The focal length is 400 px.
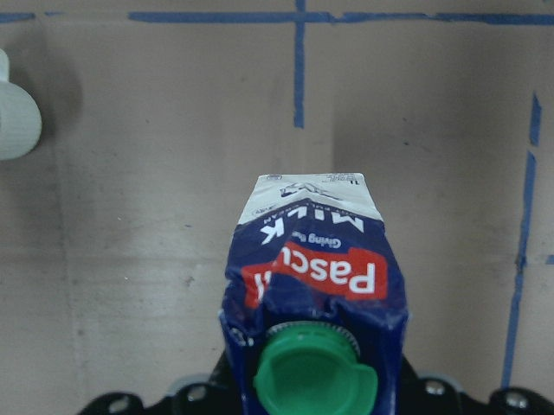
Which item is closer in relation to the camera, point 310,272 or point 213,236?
point 310,272

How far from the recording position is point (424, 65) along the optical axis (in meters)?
0.390

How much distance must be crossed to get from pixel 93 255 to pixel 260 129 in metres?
0.223

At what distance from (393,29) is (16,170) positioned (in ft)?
1.328

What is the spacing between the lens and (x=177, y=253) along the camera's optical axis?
0.428 m

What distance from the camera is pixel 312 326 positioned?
4.60 inches

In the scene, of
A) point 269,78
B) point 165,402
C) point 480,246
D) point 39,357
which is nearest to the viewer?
point 165,402

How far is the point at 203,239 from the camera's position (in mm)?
425

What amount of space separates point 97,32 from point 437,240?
15.77 inches

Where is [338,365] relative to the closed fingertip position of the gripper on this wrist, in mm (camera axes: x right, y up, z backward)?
(4, 14, 49)

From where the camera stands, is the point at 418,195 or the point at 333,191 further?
the point at 418,195

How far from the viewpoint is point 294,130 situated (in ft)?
1.322

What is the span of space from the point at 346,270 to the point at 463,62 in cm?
34.2

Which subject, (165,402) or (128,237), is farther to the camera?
(128,237)

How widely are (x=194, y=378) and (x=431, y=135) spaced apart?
36.8 centimetres

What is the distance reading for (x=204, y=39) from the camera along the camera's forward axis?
388 millimetres

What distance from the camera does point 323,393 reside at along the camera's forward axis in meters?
0.114

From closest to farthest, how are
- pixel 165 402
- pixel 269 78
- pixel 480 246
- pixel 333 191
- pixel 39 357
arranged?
pixel 165 402 < pixel 333 191 < pixel 269 78 < pixel 480 246 < pixel 39 357

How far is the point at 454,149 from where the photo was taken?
15.91 inches

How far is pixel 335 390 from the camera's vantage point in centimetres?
11.3

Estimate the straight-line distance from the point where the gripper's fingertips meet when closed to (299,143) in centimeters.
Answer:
27.4

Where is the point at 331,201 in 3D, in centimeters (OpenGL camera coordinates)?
(2.6, 0.4, -19.4)

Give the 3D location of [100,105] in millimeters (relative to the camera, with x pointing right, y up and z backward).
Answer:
(-177, 104, -401)

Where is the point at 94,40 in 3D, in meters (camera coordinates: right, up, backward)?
(-0.178, 0.164, -0.390)

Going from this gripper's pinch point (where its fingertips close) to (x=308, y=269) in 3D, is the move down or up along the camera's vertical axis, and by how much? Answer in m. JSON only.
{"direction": "up", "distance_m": 0.038}

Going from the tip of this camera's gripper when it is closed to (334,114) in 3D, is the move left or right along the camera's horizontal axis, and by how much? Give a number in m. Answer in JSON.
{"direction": "right", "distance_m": 0.044}

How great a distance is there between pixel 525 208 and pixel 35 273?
1.718 feet
